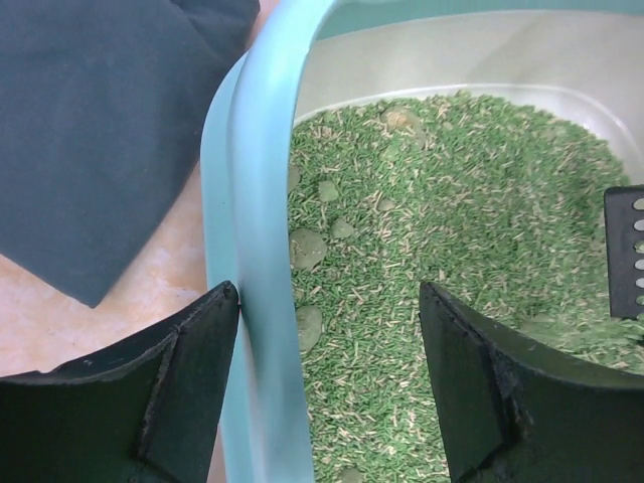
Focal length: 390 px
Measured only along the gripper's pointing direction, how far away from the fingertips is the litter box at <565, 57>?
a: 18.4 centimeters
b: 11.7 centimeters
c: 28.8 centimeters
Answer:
a
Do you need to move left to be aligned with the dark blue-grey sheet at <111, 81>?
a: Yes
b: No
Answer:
a
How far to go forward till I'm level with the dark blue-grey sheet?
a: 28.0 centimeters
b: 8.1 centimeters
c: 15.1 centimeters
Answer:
c
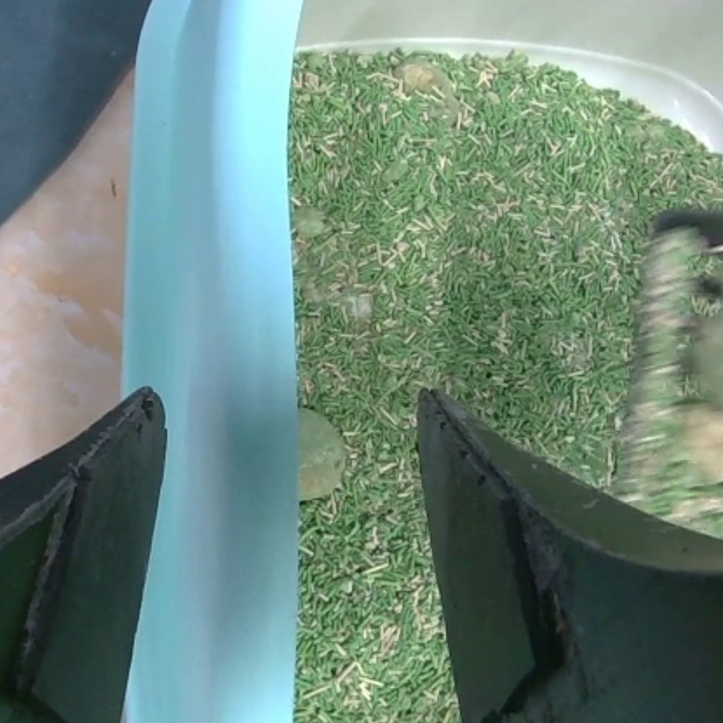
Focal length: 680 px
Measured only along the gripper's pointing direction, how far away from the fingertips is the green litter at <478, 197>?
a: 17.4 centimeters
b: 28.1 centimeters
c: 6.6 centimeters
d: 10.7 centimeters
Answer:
a
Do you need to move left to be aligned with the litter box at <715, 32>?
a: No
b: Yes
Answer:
a
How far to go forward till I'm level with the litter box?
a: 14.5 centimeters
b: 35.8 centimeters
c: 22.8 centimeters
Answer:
c
